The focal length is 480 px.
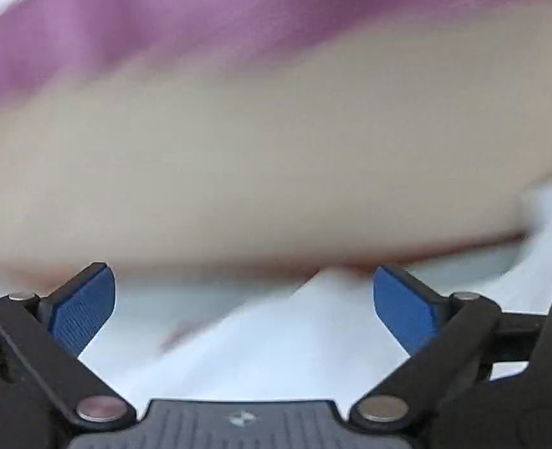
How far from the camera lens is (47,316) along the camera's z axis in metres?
0.097

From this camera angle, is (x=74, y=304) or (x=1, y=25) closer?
(x=74, y=304)

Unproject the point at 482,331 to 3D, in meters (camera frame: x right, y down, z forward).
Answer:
(0.041, 0.022, 0.089)

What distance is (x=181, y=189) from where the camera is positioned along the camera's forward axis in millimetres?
281

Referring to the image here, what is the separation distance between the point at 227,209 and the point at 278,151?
2.20 inches

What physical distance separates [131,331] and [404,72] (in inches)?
8.60

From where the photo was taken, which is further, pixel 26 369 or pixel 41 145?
pixel 41 145

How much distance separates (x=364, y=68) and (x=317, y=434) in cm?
18.0

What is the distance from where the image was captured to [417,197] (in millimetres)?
265

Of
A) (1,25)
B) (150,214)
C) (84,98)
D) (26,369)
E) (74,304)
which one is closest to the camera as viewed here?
(26,369)

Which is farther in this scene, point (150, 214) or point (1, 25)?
point (150, 214)

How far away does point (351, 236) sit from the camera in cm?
29.3

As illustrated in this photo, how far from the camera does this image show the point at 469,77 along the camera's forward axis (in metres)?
0.204

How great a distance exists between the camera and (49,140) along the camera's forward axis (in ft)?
0.851

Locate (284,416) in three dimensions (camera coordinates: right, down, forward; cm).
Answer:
(0.2, 2.6, 6.2)

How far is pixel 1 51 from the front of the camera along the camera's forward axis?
195 millimetres

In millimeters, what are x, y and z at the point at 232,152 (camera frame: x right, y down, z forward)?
(-23, -39, 255)

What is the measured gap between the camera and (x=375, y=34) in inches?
7.56

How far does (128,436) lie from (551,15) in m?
0.217

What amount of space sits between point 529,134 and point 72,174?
0.874 feet

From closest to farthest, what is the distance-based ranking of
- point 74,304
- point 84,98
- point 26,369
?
point 26,369, point 74,304, point 84,98

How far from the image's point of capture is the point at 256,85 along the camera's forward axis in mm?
219

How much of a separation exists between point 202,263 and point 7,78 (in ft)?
0.568
